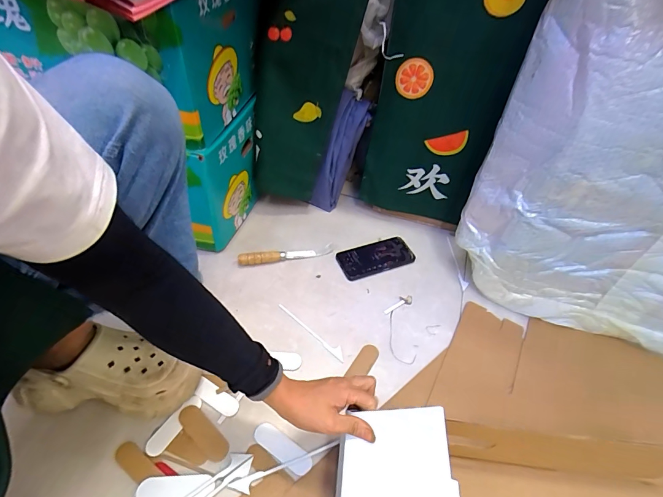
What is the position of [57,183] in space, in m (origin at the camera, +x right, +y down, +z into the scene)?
(-0.178, -0.042, 0.226)

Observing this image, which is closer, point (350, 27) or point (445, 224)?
point (350, 27)

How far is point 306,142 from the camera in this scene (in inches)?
29.43

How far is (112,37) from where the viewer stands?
1.573 feet

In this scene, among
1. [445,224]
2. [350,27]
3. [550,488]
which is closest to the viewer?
[550,488]

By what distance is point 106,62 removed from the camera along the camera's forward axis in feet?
1.01

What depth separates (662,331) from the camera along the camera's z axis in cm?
60.7

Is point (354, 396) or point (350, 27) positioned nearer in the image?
point (354, 396)

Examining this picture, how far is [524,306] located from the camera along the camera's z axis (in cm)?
67.3

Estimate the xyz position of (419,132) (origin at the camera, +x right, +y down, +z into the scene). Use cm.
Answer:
(17.7, -23.2, 69.9)

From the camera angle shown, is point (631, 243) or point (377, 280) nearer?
point (631, 243)

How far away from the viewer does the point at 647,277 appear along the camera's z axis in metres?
0.56

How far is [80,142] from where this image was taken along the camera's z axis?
25.5cm

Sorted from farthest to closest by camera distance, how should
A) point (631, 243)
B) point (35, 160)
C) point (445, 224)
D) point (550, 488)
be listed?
point (445, 224) > point (631, 243) > point (550, 488) > point (35, 160)

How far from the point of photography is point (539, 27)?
1.555 feet

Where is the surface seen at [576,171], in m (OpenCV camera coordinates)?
(0.350, -0.110, 0.496)

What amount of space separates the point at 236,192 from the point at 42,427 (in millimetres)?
495

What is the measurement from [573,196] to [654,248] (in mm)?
150

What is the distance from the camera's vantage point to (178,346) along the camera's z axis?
354mm

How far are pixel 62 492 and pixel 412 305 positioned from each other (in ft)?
1.95

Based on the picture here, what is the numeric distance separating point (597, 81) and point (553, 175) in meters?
0.13

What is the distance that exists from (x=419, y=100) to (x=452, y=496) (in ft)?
1.99

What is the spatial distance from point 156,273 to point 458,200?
25.30 inches
